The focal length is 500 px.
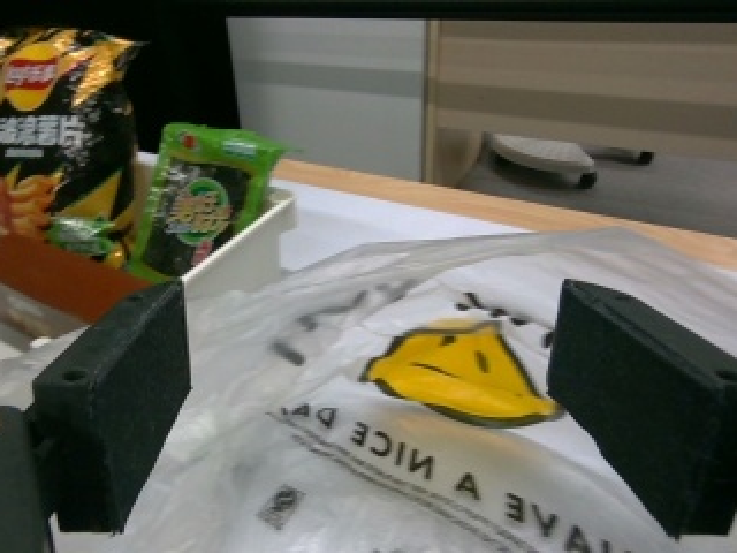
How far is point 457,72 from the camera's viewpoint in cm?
144.2

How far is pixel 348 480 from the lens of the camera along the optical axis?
0.847ft

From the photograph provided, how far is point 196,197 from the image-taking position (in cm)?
36.7

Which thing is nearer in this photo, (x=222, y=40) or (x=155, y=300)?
(x=155, y=300)

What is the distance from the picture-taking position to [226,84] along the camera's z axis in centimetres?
149.6

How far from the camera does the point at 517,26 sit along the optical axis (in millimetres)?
1311

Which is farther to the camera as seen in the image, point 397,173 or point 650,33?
point 397,173

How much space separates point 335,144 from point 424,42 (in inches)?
17.61

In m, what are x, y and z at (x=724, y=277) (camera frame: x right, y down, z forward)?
(0.268, 0.001, 0.400)

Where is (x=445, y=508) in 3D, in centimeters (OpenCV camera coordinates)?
(3.7, 11.2, 24.6)

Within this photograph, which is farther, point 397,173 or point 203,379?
point 397,173

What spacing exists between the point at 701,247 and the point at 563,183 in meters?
1.526

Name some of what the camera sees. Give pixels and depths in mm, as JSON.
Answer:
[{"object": "bag", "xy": [438, 381], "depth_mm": 276}]

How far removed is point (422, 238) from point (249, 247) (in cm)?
18.4

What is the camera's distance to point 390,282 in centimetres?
23.1

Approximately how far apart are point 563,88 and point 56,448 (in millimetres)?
1491

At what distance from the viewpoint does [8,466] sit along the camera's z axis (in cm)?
5.1

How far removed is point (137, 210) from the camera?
408 millimetres
